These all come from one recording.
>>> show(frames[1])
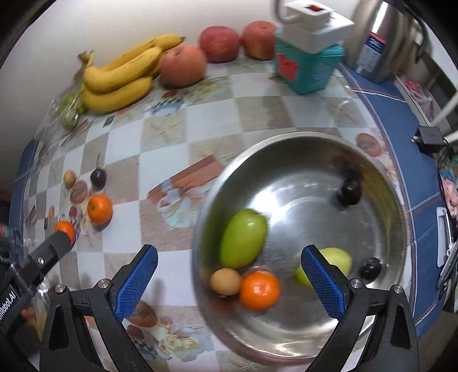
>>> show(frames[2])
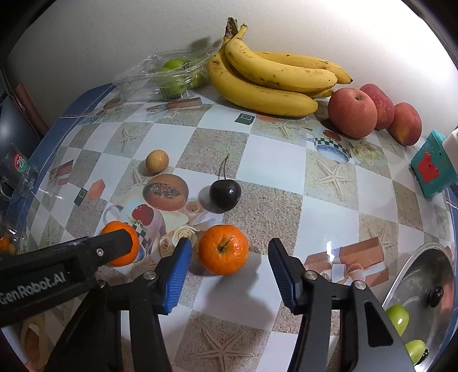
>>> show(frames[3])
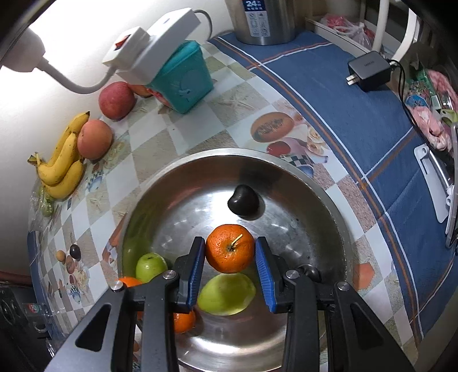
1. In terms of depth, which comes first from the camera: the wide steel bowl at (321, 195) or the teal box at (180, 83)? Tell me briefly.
Going with the wide steel bowl.
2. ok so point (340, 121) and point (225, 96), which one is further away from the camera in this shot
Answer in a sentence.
My answer is point (225, 96).
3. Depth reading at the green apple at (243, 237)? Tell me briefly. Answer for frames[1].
About 140 mm from the camera.
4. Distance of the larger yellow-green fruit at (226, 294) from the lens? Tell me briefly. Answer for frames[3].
Somewhere near 126 mm.
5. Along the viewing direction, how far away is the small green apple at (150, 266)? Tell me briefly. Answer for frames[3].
Roughly 154 mm from the viewpoint.
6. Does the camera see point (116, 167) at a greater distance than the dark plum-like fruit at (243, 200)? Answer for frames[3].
Yes
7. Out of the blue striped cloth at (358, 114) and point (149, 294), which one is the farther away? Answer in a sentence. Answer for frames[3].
That would be the blue striped cloth at (358, 114).
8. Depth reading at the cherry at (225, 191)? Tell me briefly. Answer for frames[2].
Looks like 143 mm.
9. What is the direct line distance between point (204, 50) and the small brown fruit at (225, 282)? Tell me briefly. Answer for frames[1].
Just about 328 mm.
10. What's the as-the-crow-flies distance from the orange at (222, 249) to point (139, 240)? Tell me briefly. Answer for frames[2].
Best guess: 89 mm.
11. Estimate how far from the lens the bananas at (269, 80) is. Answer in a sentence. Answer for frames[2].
The bananas at (269, 80) sits about 178 mm away.
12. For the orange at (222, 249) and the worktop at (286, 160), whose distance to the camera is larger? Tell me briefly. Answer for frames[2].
The worktop, I'd say.
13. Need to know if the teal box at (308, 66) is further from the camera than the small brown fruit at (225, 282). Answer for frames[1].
Yes
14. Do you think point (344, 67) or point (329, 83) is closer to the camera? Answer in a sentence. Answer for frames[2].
Point (329, 83) is nearer the lens.
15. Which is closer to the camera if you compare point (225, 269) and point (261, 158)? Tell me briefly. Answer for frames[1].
Point (225, 269), it seems.
